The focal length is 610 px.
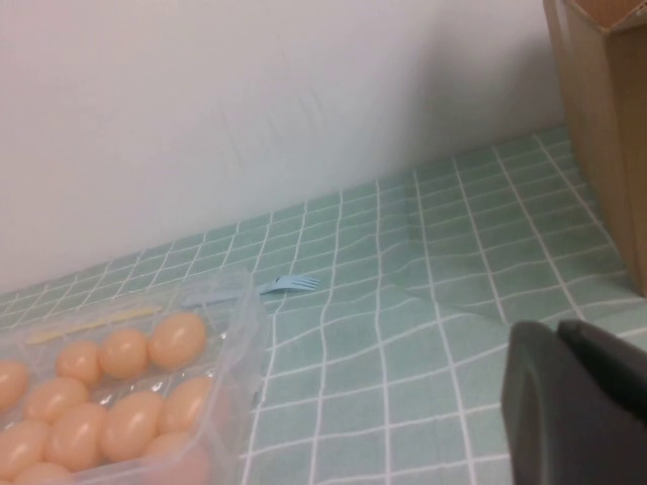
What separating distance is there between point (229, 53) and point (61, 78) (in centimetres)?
21.5

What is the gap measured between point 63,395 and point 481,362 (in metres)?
0.321

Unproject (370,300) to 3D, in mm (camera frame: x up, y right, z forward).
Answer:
(-44, 47, 517)

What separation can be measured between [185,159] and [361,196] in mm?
233

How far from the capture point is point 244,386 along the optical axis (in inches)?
17.25

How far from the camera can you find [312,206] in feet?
2.534

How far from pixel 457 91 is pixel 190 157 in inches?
13.36

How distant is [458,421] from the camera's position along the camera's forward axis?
0.369 m

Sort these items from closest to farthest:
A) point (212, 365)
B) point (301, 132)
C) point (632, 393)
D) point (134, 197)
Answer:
1. point (632, 393)
2. point (212, 365)
3. point (301, 132)
4. point (134, 197)

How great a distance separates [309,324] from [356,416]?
12.6 centimetres

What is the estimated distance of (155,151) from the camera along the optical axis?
0.786 m

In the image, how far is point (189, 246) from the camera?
81.0 cm

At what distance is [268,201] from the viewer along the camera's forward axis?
0.806 meters

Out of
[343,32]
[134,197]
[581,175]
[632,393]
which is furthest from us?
[134,197]

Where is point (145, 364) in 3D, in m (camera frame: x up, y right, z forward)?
(-0.099, -0.147, 0.530)

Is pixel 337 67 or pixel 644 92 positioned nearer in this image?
pixel 644 92

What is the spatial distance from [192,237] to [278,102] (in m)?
0.224

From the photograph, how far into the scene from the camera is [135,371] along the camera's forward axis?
0.526 m

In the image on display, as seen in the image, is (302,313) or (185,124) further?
(185,124)

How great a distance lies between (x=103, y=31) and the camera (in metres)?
0.716

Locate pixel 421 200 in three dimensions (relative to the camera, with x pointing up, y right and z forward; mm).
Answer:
(54, 116, 669)

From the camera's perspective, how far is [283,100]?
0.735 meters

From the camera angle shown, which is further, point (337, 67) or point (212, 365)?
point (337, 67)
